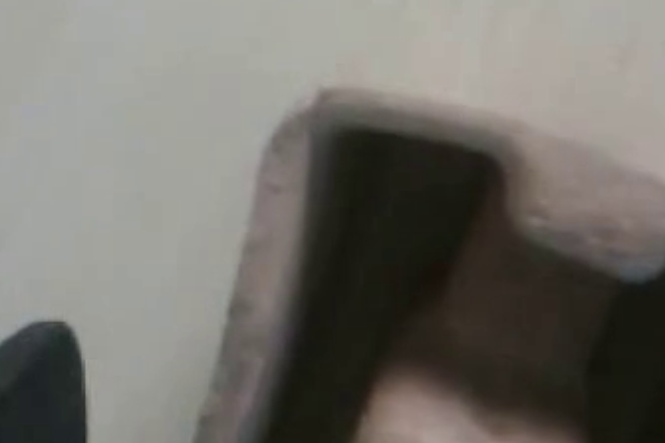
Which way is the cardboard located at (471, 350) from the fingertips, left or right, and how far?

right: 0.2 inches

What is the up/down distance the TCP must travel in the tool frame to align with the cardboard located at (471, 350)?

up: 0.2 inches

